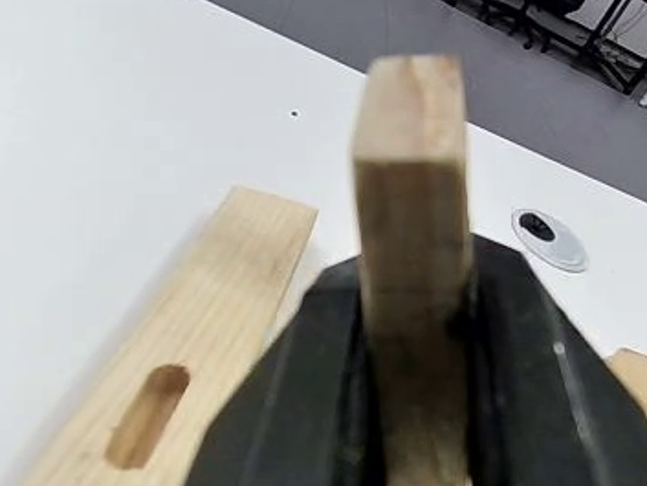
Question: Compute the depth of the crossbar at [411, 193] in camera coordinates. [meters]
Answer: About 0.061 meters.

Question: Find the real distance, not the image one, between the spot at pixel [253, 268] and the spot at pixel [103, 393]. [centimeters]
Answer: About 7.2 centimeters.

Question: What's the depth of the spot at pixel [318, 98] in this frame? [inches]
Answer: About 15.7 inches.

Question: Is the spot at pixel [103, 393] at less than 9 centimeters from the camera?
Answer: No.

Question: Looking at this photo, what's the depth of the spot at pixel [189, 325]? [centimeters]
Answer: About 19.2 centimeters.

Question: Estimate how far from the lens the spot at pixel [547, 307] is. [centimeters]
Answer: About 6.7 centimeters.

